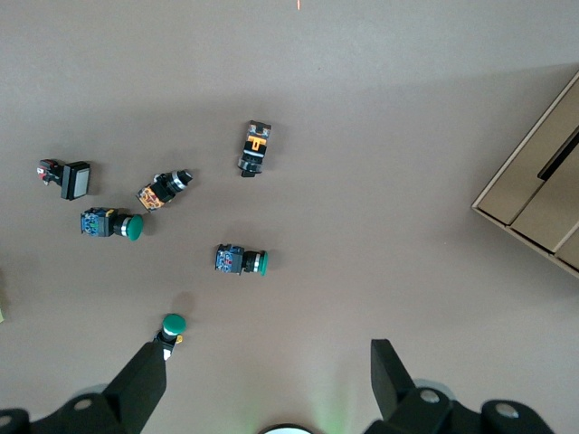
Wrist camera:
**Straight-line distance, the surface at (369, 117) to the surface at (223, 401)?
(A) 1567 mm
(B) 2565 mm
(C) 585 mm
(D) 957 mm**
C

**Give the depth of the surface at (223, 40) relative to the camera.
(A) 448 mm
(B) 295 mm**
A

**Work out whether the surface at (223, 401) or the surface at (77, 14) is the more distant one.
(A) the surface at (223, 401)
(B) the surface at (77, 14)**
A

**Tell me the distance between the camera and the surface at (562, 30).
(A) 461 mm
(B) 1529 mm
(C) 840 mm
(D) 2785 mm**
A

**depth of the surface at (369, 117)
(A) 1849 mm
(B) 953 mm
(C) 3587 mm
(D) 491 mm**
D

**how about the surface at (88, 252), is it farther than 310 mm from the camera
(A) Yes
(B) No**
A

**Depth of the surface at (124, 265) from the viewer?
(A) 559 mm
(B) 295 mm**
A

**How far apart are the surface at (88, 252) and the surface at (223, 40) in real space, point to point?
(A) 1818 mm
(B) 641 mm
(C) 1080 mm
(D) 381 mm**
D

